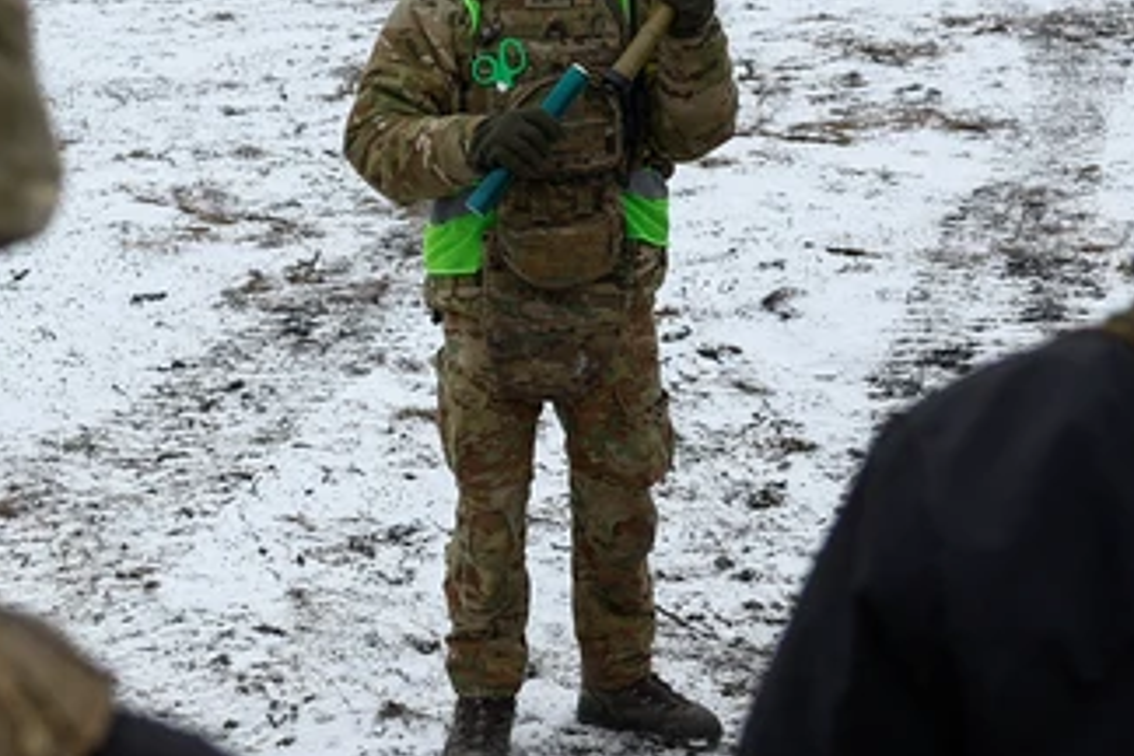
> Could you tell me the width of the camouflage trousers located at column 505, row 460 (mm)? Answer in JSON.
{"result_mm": 381}
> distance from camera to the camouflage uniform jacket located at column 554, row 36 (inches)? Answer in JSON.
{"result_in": 155.8}
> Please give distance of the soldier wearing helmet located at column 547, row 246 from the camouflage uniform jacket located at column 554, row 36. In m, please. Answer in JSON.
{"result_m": 0.371}
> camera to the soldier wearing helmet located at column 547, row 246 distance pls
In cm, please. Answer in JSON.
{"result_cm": 392.1}
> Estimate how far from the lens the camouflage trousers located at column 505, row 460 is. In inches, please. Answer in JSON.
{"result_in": 158.3}
